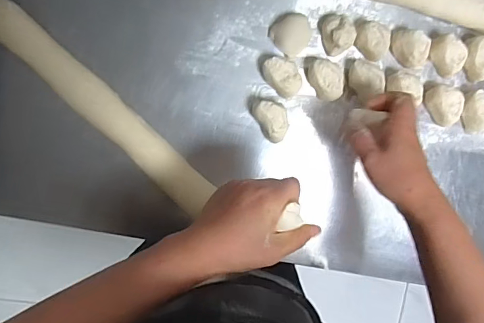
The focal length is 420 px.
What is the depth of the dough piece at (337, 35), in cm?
53.0
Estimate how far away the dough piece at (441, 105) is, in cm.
55.4
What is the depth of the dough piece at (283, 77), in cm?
53.5
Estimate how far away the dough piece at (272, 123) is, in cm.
53.0
